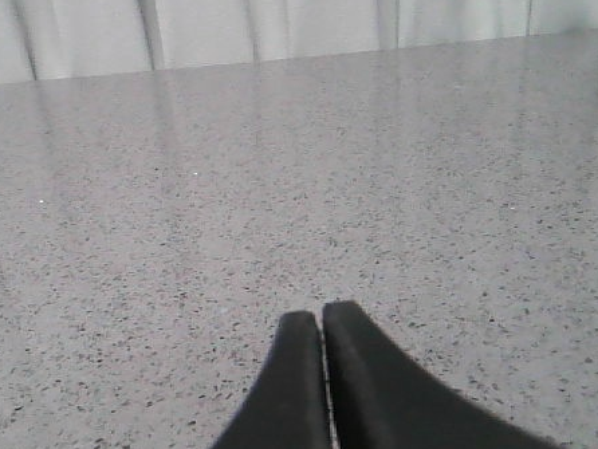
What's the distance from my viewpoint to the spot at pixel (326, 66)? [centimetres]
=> It's 65.5 cm away.
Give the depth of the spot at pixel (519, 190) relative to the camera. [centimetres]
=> It's about 37.6 cm away.
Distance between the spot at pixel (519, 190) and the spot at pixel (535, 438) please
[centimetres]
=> About 32.3 cm.
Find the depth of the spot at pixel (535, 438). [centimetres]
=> 7.0 cm or so.
